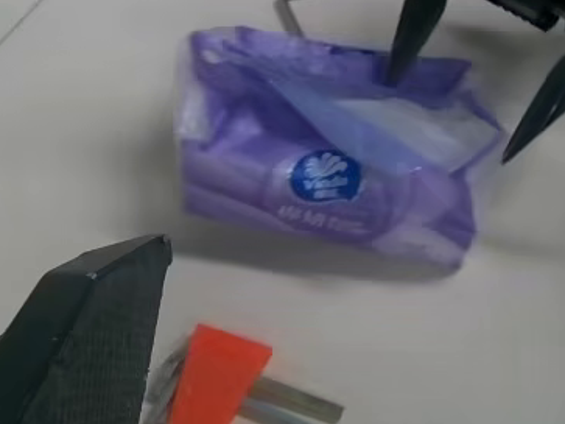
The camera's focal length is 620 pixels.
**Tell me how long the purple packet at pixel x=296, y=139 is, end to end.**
close to 12.3 centimeters

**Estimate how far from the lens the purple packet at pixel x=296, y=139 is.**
Looks like 23.9 centimeters.

